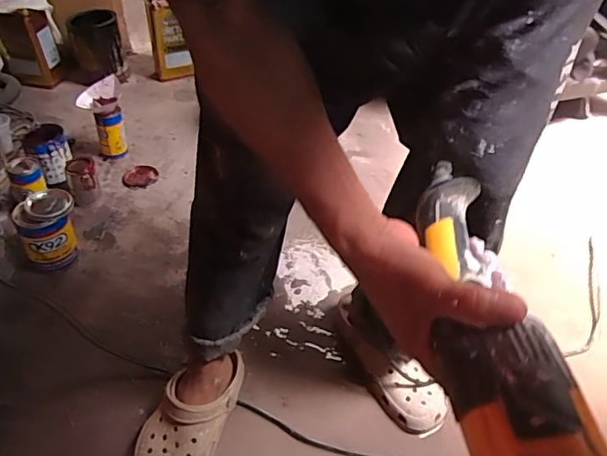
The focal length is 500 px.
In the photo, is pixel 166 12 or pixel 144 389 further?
pixel 166 12

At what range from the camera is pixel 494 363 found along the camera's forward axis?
1.063 ft

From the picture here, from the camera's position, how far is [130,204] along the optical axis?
1200 mm

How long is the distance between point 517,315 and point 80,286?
864 mm

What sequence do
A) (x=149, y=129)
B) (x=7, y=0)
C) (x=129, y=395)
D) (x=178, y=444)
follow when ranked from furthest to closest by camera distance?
(x=7, y=0) → (x=149, y=129) → (x=129, y=395) → (x=178, y=444)

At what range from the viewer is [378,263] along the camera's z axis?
0.37 meters

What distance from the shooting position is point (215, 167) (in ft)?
1.92

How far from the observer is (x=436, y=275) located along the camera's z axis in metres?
0.35

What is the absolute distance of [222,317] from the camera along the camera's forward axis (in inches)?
28.08

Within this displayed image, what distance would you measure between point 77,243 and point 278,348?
1.600 feet

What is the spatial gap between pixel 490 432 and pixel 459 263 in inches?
4.81

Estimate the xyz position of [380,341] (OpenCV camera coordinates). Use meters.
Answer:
(0.127, 0.192, 0.875)

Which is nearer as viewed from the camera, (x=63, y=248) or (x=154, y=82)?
(x=63, y=248)

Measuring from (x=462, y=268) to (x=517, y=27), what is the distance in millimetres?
260

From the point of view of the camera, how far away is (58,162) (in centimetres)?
119.3

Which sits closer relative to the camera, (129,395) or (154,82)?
(129,395)

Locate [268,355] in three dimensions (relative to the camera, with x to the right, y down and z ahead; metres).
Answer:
(-0.063, 0.224, 0.888)

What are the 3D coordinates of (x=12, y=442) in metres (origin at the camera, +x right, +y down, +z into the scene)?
(-0.450, 0.330, 0.743)

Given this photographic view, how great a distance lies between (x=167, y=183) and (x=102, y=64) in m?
0.67

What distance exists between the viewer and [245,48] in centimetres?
39.1

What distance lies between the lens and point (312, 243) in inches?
43.64

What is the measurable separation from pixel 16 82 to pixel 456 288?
1737 mm

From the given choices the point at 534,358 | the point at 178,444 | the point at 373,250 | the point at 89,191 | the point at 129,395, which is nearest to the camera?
the point at 534,358
